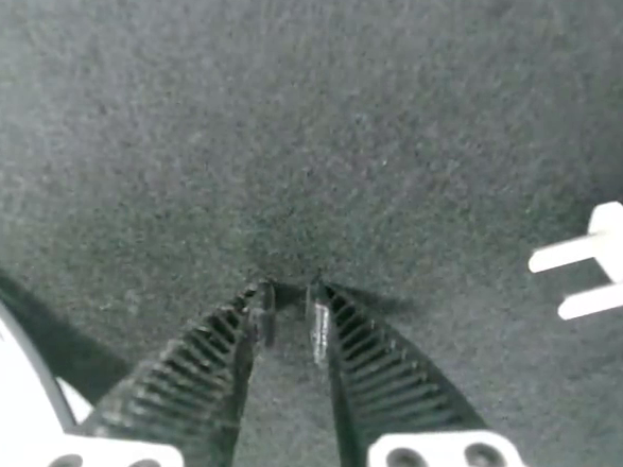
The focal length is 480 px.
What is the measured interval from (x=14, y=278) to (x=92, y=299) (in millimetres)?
20

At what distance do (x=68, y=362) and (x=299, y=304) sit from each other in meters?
0.07

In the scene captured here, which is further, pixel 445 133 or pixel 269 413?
pixel 269 413

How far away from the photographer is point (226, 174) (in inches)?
4.08

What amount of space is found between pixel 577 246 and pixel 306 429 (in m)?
0.08

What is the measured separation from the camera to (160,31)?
0.09 meters

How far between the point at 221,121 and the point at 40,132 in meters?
0.04

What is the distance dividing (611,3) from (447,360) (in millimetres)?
83

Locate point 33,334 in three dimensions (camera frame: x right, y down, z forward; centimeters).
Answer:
(-7.3, 2.6, 12.6)

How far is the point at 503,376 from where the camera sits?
0.12 m

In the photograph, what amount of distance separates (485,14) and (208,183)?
2.49 inches

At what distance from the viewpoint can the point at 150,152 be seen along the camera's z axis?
10.2 cm

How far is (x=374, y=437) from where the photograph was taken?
0.08 metres

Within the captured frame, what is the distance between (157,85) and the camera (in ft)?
0.32

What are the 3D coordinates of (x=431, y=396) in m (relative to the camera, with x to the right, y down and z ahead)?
(0.022, 0.030, 0.089)

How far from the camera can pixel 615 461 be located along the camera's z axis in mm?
134

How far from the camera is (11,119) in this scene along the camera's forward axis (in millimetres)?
101

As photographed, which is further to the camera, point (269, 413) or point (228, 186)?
point (269, 413)

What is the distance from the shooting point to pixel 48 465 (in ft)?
0.23

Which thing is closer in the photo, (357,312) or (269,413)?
(357,312)

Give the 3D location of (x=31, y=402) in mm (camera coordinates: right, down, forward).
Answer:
(-72, 44, 124)
